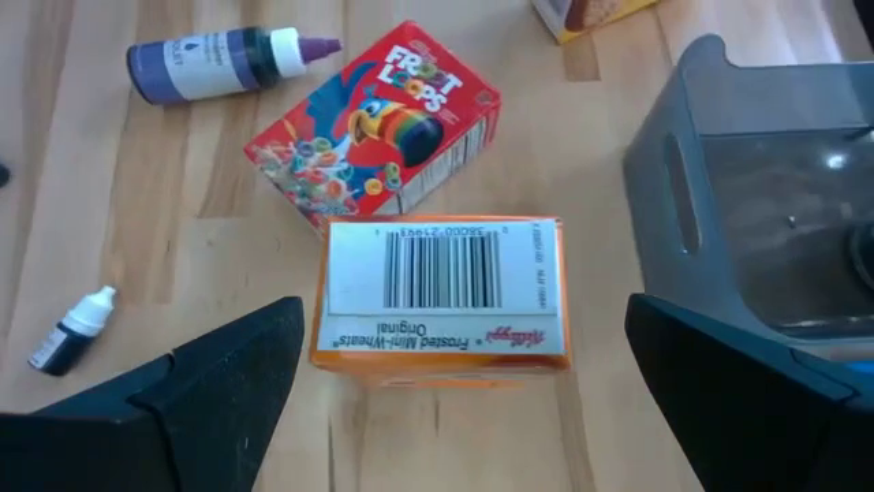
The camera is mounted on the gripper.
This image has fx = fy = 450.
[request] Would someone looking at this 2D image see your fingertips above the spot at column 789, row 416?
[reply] yes
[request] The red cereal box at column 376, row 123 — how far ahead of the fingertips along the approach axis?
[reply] 139 millimeters
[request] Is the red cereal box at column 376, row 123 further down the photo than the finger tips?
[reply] no
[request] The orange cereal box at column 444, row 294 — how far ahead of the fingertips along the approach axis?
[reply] 11 millimeters
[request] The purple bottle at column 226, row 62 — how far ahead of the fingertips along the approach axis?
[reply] 175 millimeters
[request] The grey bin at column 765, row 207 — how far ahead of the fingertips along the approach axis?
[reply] 153 millimeters
